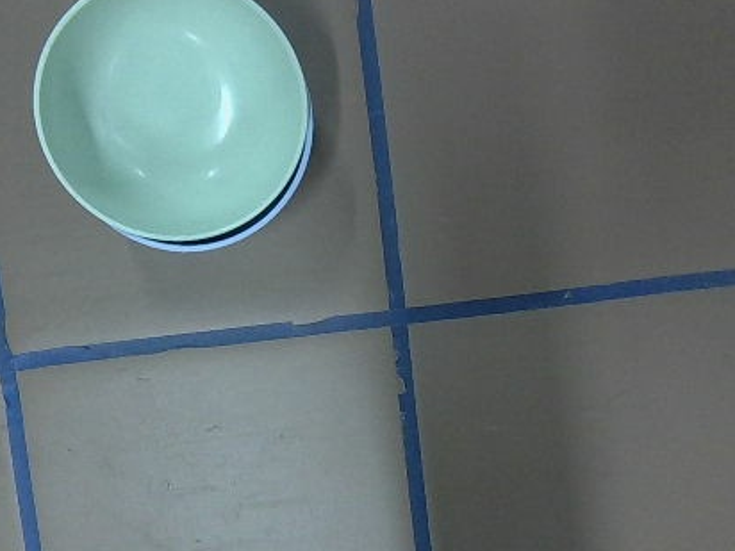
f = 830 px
The green bowl appears at a camera distance of 0.476 meters.
Width-wise, the green bowl comes in at 0.144 meters.
